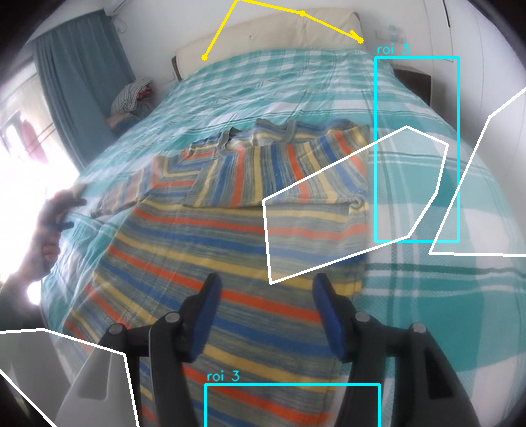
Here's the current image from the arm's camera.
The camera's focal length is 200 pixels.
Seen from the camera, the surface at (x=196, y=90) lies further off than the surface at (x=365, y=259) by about 103 cm.
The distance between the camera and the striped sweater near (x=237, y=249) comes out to 20 cm.
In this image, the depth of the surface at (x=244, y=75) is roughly 105 cm.
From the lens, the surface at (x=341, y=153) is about 25 cm away.
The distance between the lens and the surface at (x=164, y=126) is 71 cm.
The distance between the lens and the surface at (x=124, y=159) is 60 cm.
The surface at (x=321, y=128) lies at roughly 31 cm from the camera.
